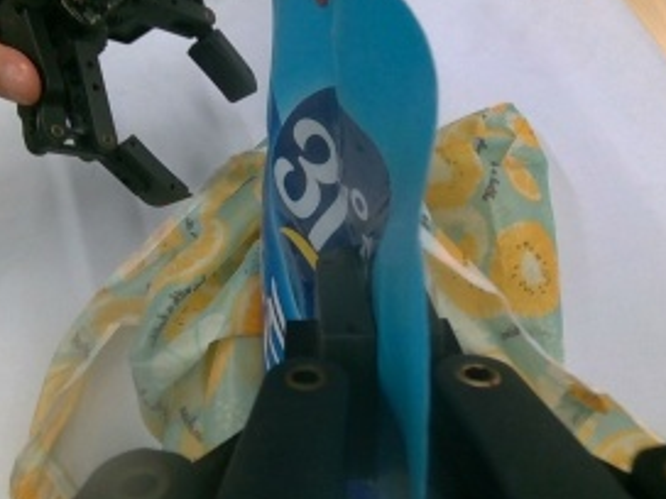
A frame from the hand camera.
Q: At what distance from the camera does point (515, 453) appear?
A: 58 millimetres.
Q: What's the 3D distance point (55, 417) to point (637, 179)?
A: 368 millimetres.
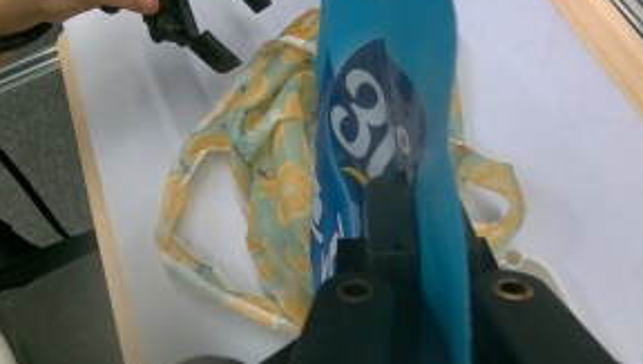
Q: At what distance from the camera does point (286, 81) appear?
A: 398 millimetres.
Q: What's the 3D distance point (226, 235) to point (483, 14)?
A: 349 millimetres.
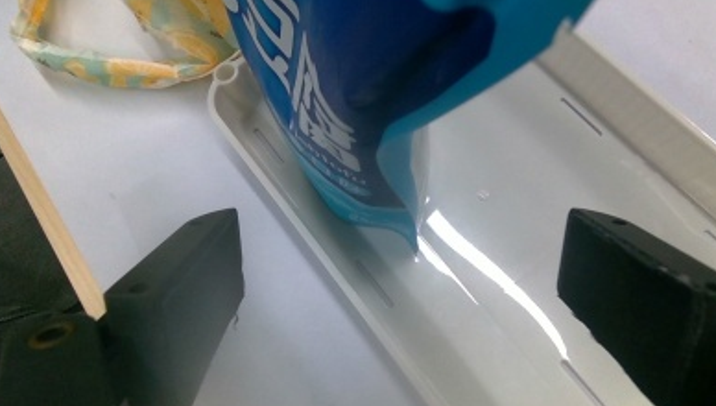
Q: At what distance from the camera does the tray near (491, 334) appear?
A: 228 millimetres.
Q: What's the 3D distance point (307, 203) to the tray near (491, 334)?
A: 136 millimetres.
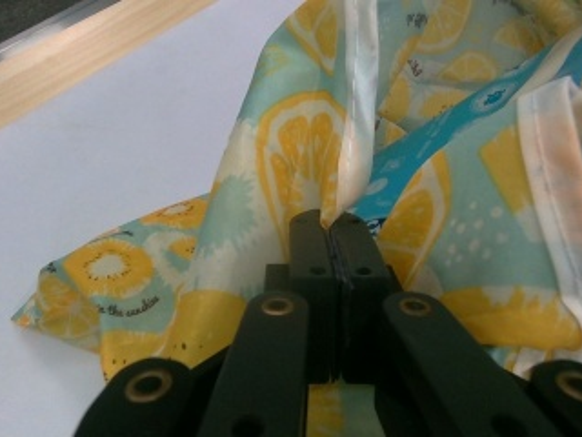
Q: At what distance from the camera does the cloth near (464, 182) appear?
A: 92 millimetres.
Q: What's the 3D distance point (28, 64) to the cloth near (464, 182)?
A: 406 millimetres.
